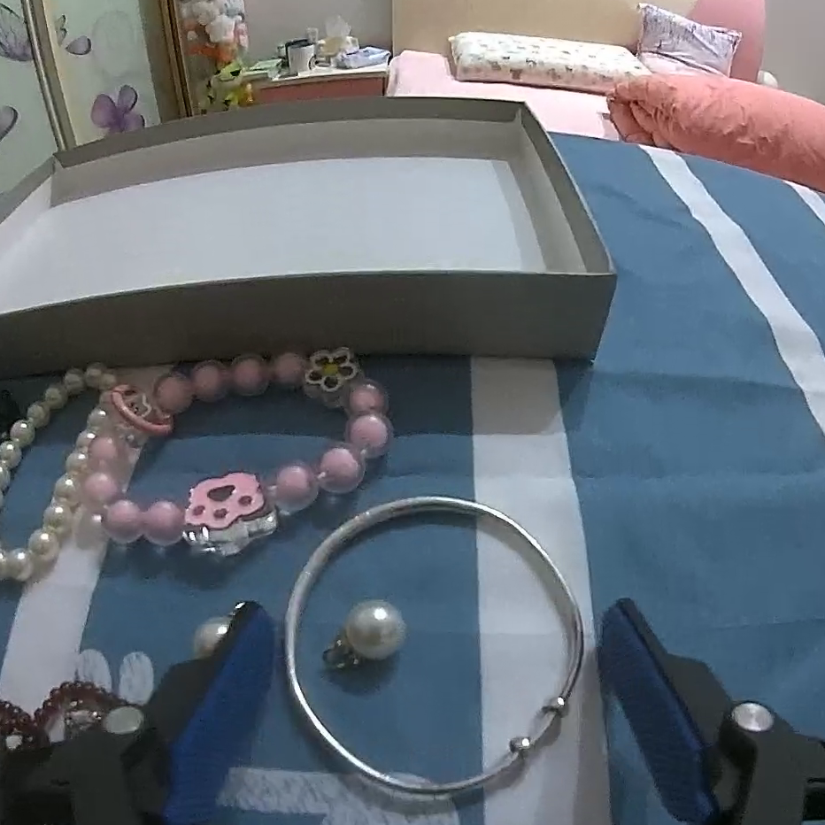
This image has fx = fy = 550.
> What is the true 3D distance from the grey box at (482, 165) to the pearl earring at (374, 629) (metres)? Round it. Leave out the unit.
0.27
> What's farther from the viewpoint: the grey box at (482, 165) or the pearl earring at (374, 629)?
grey box
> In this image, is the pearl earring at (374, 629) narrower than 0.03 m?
Yes.
